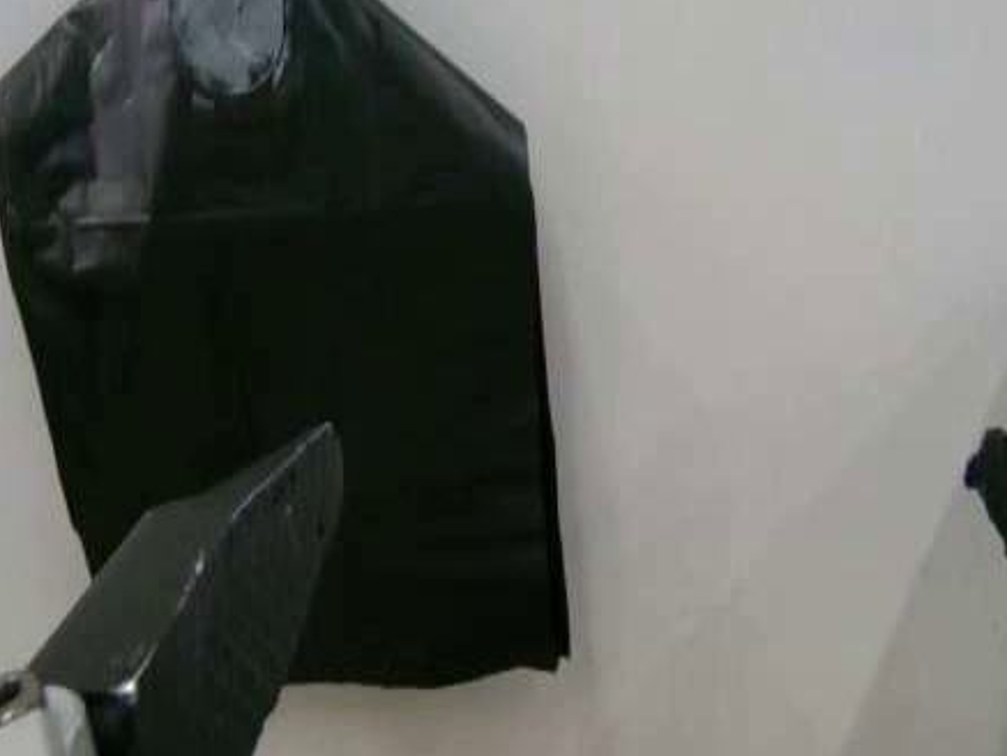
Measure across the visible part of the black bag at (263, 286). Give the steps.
True size ≈ 30.2 cm
Edges: (23, 315), (534, 255)
Size in pixels = √((534 − 23)² + (315 − 255)²) = 515 px
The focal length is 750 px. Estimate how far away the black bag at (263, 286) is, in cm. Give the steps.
Depth = focal length × true size ÷ size in pixels = 750 × 30.2 ÷ 515 = 44.0 cm
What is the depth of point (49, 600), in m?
0.56
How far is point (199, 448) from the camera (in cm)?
47.4
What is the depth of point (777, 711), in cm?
60.3
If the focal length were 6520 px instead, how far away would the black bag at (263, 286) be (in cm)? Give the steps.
Depth = focal length × true size ÷ size in pixels = 6520 × 30.2 ÷ 515 = 382.3 cm
